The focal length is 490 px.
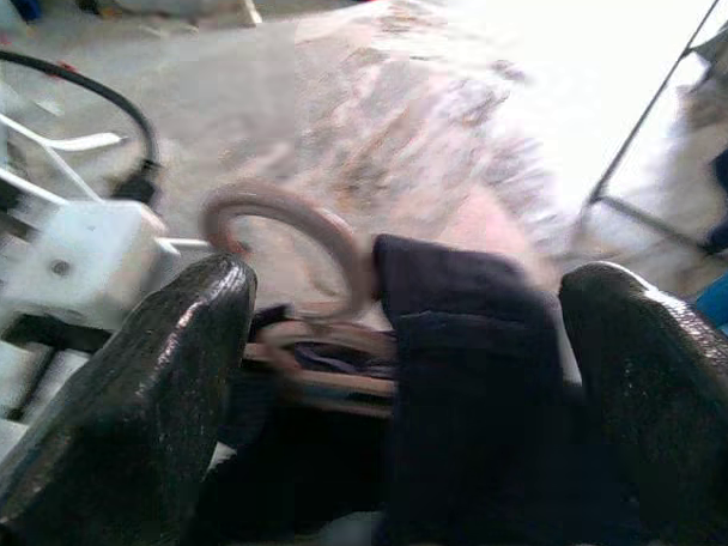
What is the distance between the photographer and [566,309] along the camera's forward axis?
0.10m

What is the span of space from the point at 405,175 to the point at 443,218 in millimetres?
165

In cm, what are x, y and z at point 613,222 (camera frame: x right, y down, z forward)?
(58.8, -12.0, 113.0)

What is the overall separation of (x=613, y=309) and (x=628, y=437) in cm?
2.1

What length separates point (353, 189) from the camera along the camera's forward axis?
1.18 m

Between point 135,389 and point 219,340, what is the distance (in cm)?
2.0

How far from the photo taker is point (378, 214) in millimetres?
1133

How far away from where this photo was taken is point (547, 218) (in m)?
1.14

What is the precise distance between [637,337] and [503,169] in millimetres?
1233

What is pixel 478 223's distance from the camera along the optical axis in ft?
3.69

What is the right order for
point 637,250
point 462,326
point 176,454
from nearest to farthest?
1. point 176,454
2. point 462,326
3. point 637,250

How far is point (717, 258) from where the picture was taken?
1065mm

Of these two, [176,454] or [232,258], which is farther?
[232,258]

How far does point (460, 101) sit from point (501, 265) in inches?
54.27

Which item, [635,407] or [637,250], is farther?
[637,250]

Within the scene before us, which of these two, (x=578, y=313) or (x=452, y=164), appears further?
(x=452, y=164)

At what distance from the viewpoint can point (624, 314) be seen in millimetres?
78

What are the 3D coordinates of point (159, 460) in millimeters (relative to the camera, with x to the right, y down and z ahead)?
(-26, 24, 62)

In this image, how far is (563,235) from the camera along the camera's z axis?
1.11 meters

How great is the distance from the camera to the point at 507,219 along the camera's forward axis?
1133 millimetres

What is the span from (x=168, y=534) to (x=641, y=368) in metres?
0.07

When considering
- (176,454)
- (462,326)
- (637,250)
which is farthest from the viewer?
(637,250)

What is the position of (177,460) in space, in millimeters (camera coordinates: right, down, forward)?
(-25, 25, 66)
